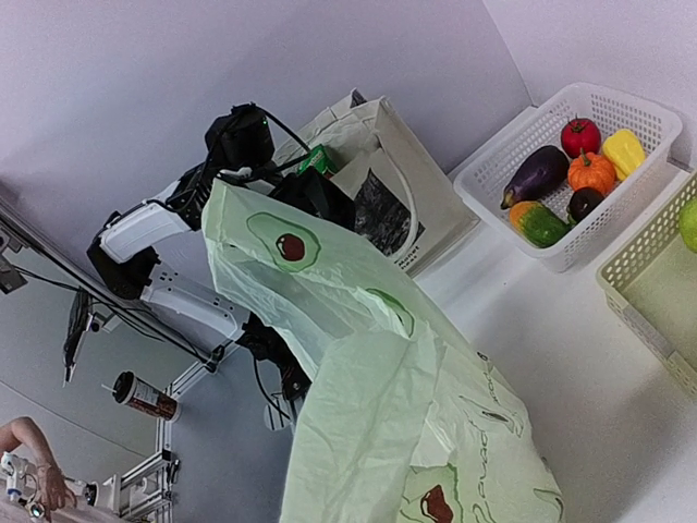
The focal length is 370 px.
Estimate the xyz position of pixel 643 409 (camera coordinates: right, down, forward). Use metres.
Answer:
(0.354, 0.172, 0.316)

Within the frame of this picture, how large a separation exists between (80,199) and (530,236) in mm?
827

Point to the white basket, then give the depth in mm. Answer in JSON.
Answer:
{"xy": [574, 253], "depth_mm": 458}

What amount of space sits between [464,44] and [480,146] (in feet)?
0.798

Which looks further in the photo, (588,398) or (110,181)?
(110,181)

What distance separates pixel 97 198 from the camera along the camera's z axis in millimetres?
639

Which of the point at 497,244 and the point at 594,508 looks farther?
the point at 497,244

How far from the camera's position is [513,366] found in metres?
0.469

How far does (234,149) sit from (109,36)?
429mm

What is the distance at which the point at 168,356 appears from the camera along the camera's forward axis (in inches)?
37.57

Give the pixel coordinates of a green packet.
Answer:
(318,160)

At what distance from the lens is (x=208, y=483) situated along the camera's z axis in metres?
0.672

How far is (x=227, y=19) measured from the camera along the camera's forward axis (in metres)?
0.552

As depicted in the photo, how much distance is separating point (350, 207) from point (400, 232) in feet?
0.845

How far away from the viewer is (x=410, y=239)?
58.3 centimetres

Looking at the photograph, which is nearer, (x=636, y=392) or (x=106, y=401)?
(x=636, y=392)

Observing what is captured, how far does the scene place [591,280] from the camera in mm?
457

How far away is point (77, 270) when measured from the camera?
683 mm

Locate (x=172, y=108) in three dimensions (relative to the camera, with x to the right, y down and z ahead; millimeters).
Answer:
(-310, -283, 605)
